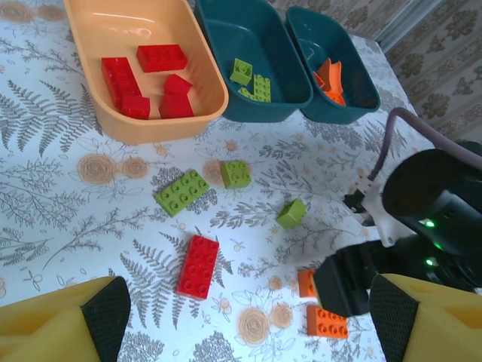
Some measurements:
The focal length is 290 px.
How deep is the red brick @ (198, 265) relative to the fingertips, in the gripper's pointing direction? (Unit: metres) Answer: 0.175 m
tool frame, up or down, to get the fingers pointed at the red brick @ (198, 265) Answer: down
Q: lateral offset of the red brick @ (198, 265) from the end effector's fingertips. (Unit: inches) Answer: 2.0 in to the left
